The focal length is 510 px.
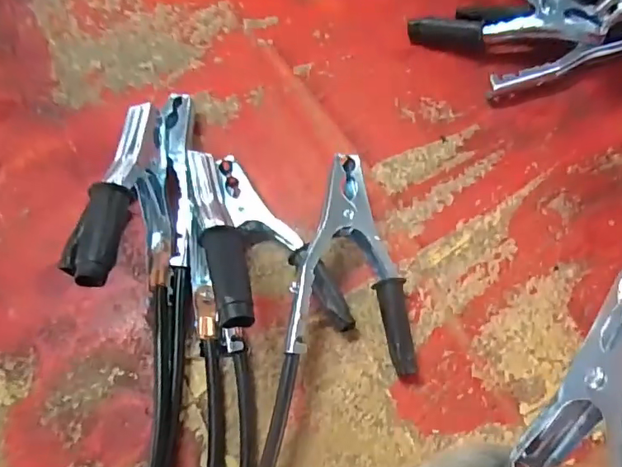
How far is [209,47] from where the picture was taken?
0.449 metres

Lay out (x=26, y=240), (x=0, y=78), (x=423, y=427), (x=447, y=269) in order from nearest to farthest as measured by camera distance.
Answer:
(x=423, y=427)
(x=447, y=269)
(x=26, y=240)
(x=0, y=78)

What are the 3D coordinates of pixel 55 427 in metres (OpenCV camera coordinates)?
(-0.158, 0.122, 0.321)

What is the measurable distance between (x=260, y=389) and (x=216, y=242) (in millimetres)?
99

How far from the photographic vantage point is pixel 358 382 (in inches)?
12.36

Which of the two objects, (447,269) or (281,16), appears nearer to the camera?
(447,269)

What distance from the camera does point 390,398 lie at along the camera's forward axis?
30.8cm

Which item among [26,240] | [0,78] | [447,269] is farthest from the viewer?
[0,78]

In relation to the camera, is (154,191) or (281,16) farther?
(281,16)

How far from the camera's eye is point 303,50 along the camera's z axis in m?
0.440

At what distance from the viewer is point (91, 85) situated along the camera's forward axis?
17.33 inches

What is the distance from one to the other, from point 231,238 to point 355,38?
240mm

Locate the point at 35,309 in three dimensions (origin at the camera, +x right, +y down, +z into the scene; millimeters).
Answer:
(-185, 53, 356)

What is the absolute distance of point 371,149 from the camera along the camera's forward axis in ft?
1.276

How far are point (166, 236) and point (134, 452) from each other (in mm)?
140

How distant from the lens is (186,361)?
12.97 inches

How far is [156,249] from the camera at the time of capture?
1.173 feet

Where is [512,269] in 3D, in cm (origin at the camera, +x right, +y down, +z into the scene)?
(13.9, 2.5, 33.7)

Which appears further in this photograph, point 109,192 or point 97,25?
point 97,25

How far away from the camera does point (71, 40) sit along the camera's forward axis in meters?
0.464

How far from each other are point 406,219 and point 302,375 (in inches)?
5.21

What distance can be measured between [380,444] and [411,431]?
20 mm

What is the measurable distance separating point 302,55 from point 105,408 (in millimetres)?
306
